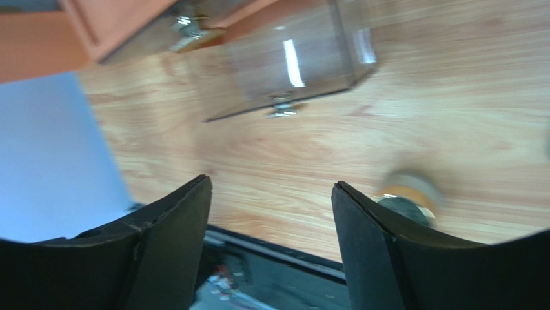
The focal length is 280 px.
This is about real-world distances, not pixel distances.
Point (52, 124) and point (37, 211) sit about 181 millimeters from each other.
Along the camera's viewing axis, point (412, 196) is 221 millimeters out.
Of the two, point (52, 124) and point (455, 136), the farther is point (52, 124).
Of point (37, 211) and point (341, 147), the one nearer the lens is point (341, 147).
Measured from the camera, point (428, 37) is 205 millimeters away.
